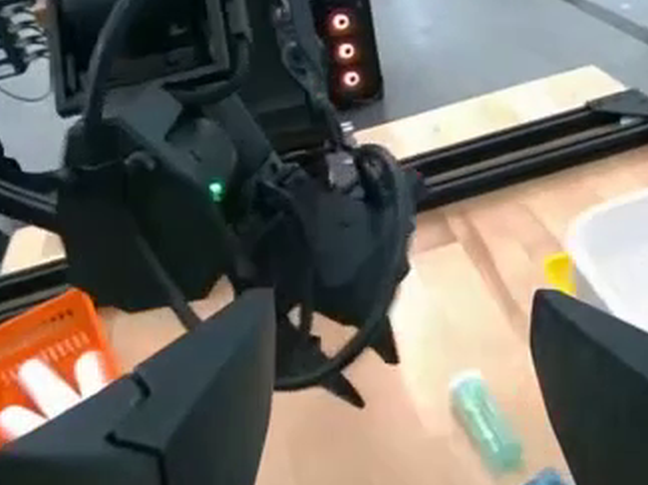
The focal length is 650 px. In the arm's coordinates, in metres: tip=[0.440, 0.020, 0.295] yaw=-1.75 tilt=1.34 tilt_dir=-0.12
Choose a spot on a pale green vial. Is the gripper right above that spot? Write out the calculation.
Pale green vial: pixel (483, 418)
Going straight down, the gripper lands: below the image
Gap right in the image ≈ 0.016 m
Gap up in the image ≈ 0.205 m
Image right, in the arm's axes = (cos(yaw), sin(yaw)) = (cos(-1.75), sin(-1.75)) = (-0.178, -0.984)
Image up, in the arm's axes = (-sin(yaw), cos(yaw)) = (0.984, -0.178)
Move = gap right * image right + gap up * image up = 0.016 * (-0.178, -0.984) + 0.205 * (0.984, -0.178) = (0.199, -0.052) m
Target = tip + move = (0.440, 0.020) + (0.199, -0.052) = (0.639, -0.032) m
Distance to move = sqrt(0.199^2 + (-0.052)^2) = 0.206 m
Lined up (within 0.02 m)? 0.206 >= 0.02, so no
